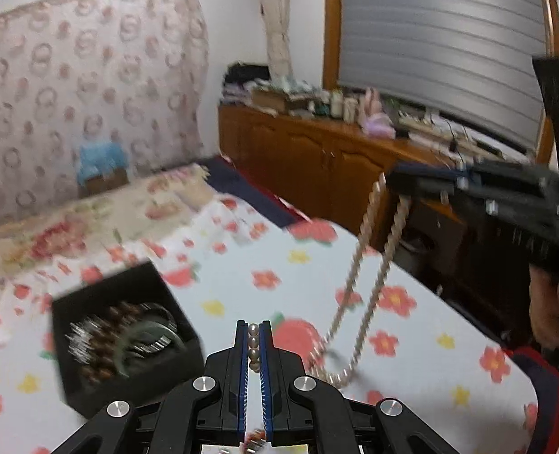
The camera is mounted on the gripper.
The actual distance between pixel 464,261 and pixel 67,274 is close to 122.5 cm.
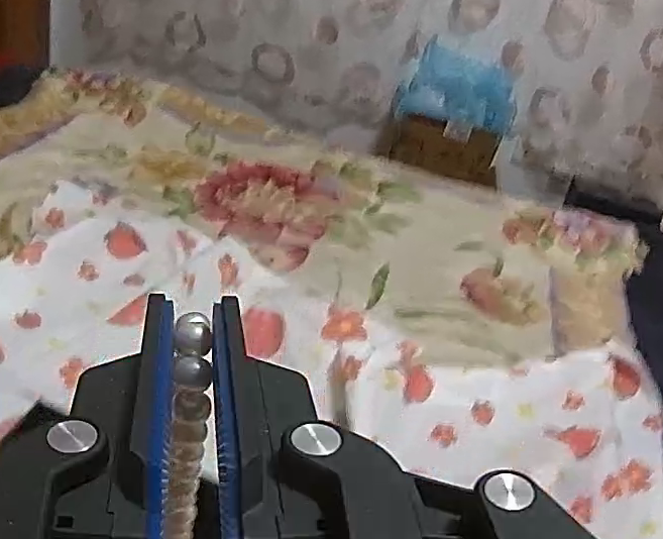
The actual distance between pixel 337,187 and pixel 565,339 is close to 53.7 cm.
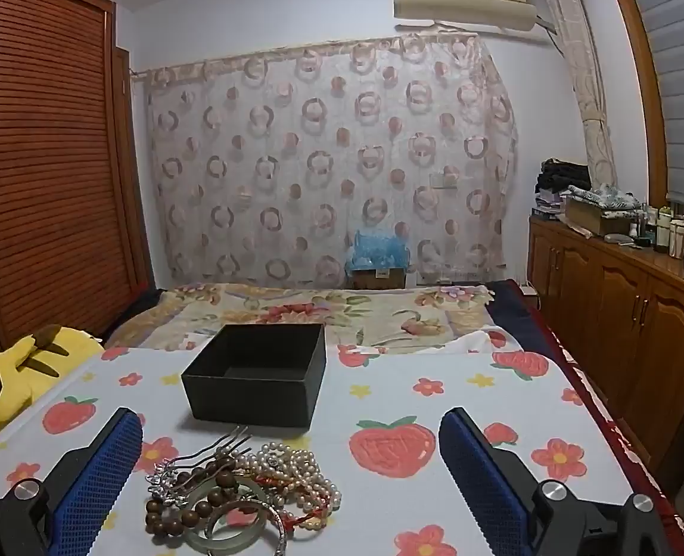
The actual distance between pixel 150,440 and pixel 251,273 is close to 207.5 cm.
